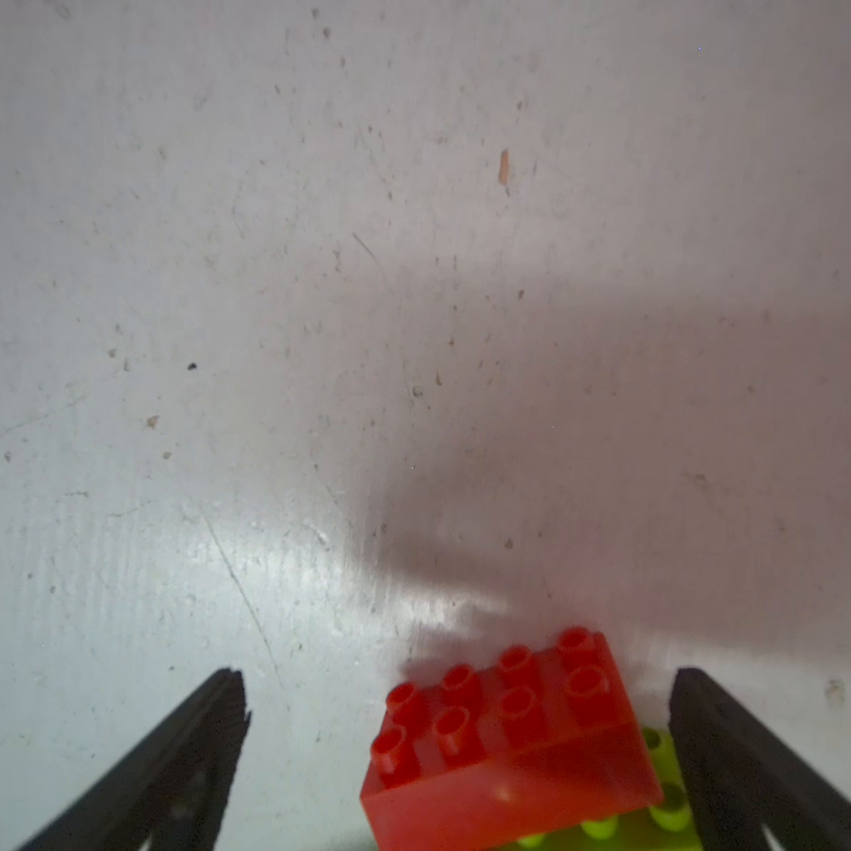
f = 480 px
> Would tapping the lime green brick at (667, 813) from the left move it closer to the middle of the image?
1. no
2. yes
1
> If the tilted red brick at (505, 766) is pushed straight away from the lime green brick at (667, 813), which way does the tilted red brick at (505, 766) slide in the image, left or right?
1. right
2. left
2
